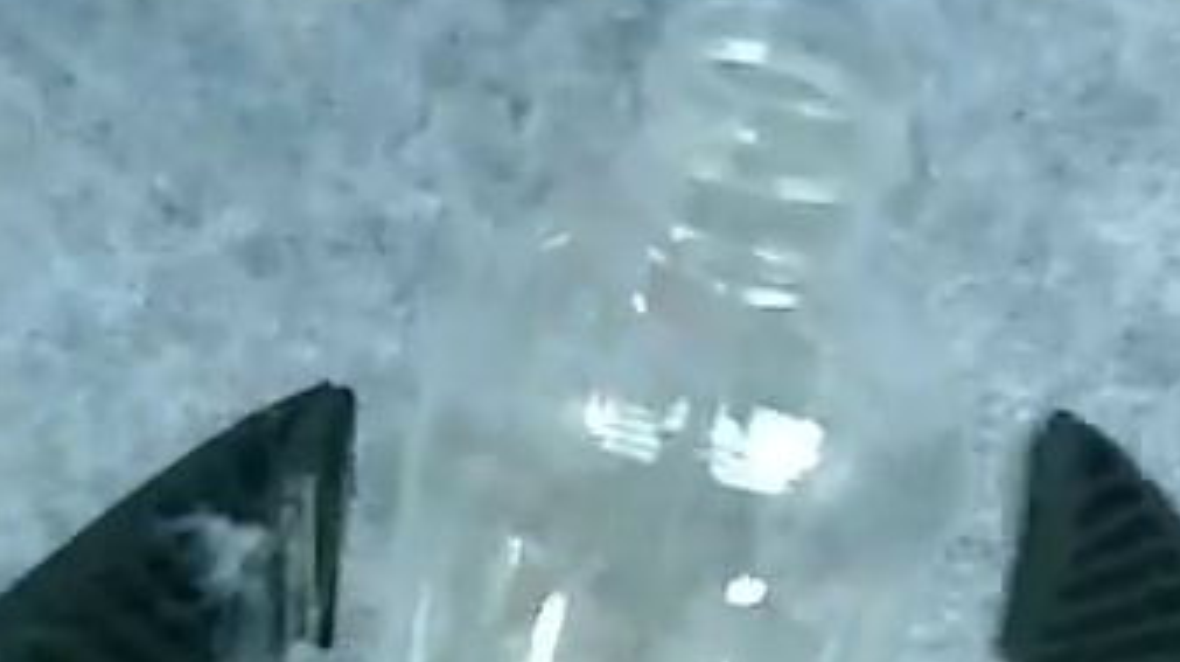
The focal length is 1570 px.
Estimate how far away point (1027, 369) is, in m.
0.141
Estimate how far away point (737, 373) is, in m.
0.139
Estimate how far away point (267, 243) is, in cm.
14.2
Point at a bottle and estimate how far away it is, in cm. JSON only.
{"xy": [768, 415], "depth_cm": 14.1}
